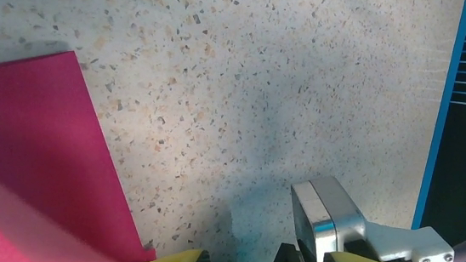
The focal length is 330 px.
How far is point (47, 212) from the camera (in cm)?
12.8
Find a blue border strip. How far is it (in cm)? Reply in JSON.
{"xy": [457, 55], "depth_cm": 56.7}
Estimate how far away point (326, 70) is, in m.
0.258
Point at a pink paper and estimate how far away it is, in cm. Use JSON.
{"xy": [49, 153], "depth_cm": 12.3}
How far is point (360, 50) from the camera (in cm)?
29.3
